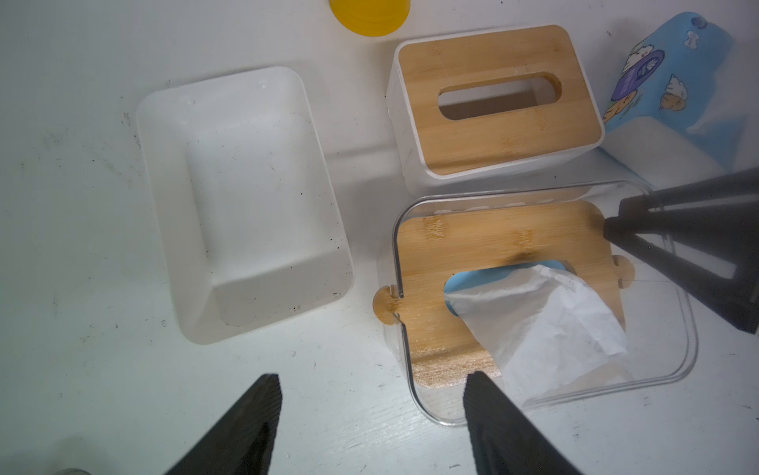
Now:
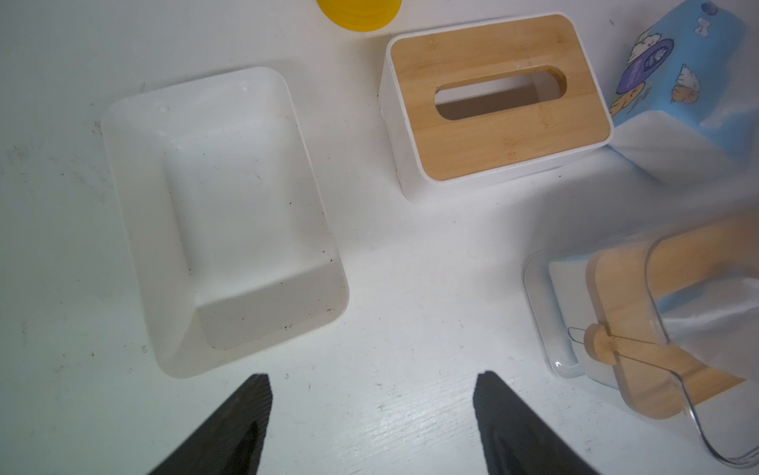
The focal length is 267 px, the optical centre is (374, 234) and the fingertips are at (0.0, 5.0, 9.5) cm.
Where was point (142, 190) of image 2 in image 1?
[168, 176]
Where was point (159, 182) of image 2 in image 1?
[182, 170]
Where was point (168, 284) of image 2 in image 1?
[190, 263]
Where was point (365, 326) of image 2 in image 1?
[368, 310]
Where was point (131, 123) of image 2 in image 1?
[160, 115]
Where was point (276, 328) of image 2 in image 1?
[284, 309]
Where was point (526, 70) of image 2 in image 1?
[524, 75]
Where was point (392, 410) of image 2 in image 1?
[392, 390]
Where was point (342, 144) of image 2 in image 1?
[351, 140]
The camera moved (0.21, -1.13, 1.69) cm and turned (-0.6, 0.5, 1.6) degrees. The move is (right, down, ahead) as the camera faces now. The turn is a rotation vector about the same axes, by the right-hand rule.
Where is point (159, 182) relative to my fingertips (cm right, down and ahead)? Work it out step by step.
In image 1: (182, 170)
Lens distortion: small, but non-square pixels can throw off triangulation
Depth by eye ≈ 22.3 cm
Right of the camera ≈ -18.1 cm
Down from the camera ≈ -4.1 cm
Offset = (right, down, depth) − fingertips = (-18.1, -4.1, 22.3) − (0.0, 5.0, 9.5) = (-18.1, -9.1, 12.8) cm
Would the fingertips close on that exact spot? no
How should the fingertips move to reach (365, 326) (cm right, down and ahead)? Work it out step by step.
In image 1: (368, 310)
Lens distortion: small
With the camera's turn undone = (368, 310) rotated by (0.6, -0.5, -1.6) degrees = (368, 307)
Disparity in y = 307 − 326 = -19 px
Pixels from centre = 307 − 234 = 73 px
Depth = (focal length × move down − pixels from centre × move ahead) ÷ disparity = (267 × (-1.13) − 73 × 1.69) ÷ (-19) = (-301.71 − 123.37) ÷ (-19) = -425.08 ÷ (-19) = 22.4 cm
Right of the camera ≈ -0.7 cm
Down from the camera ≈ 7.2 cm
Offset = (right, down, depth) − fingertips = (-0.7, 7.2, 22.4) − (0.0, 5.0, 9.5) = (-0.7, 2.2, 12.9) cm
Would the fingertips close on that exact spot? no
